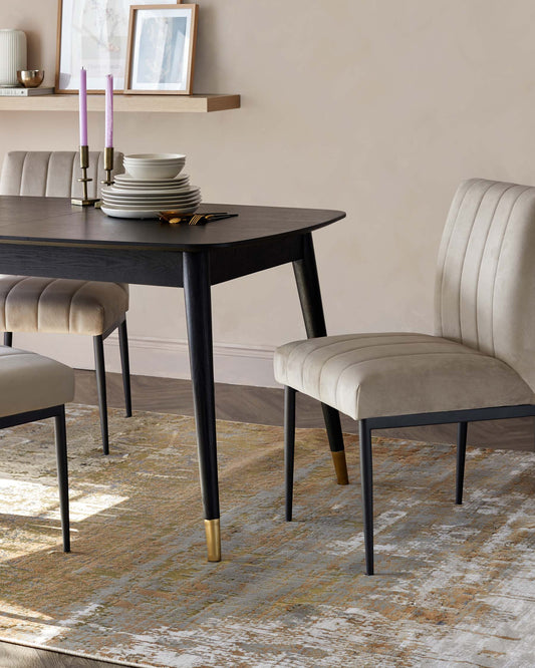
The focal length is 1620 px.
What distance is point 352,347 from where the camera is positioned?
13.2 feet

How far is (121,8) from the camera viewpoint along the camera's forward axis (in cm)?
659

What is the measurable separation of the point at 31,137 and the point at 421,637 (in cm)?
425

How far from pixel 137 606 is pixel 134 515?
33.3 inches

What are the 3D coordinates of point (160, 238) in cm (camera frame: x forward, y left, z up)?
(384, 25, 23)

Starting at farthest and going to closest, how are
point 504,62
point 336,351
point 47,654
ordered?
point 504,62, point 336,351, point 47,654

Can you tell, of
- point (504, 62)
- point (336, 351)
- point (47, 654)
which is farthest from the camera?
point (504, 62)

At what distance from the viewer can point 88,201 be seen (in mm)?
4877

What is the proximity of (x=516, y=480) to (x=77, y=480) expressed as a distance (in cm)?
129

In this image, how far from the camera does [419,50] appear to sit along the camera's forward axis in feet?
19.5

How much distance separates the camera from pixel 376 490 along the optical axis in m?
4.62

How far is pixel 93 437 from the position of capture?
5459 mm

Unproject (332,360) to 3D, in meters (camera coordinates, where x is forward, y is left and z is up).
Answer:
(3.91, -0.16, -0.06)

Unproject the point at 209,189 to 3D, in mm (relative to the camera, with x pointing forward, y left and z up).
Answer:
(6627, 238, 593)

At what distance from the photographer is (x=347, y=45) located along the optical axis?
20.1 feet

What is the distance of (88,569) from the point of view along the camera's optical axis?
3854mm

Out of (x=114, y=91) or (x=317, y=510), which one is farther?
(x=114, y=91)

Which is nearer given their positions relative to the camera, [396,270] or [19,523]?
[19,523]

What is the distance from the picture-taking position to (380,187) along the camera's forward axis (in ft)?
20.3

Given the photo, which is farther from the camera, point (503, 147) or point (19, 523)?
point (503, 147)

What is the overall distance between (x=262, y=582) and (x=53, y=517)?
2.81ft

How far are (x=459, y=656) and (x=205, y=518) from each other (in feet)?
3.11

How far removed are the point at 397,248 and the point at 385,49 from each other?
0.76 meters
